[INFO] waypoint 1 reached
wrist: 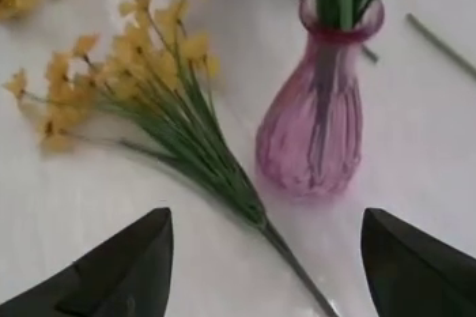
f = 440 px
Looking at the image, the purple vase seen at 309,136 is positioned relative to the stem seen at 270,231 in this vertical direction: up.
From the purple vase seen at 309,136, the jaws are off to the left as seen in the photo.
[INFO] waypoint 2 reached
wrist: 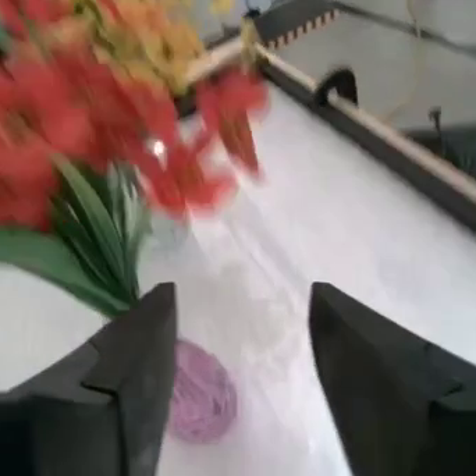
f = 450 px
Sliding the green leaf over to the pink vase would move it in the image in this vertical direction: down.
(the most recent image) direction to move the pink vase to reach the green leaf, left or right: left
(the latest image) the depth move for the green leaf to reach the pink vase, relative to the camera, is farther
